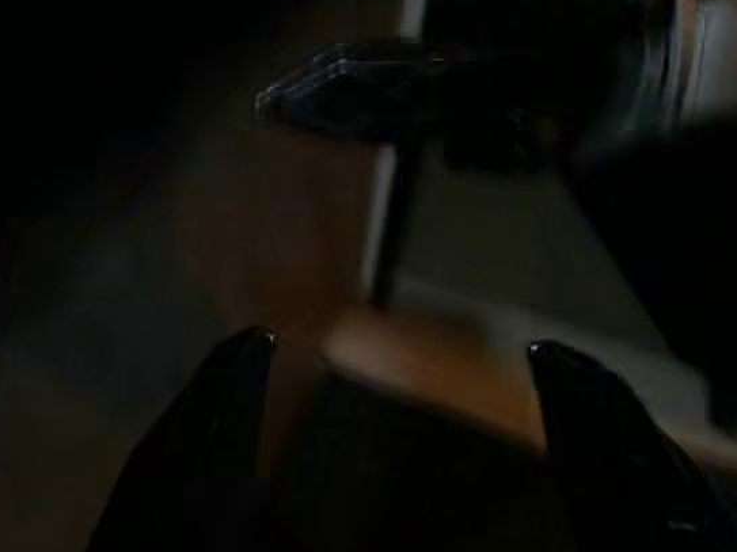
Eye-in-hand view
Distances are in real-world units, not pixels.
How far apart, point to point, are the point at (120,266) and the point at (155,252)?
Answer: About 3 centimeters, straight-line.
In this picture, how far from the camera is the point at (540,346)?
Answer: The camera is 11 centimeters from the point at (540,346).
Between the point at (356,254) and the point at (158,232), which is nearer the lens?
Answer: The point at (158,232) is the nearer one.
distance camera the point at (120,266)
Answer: Somewhere near 30 centimeters.
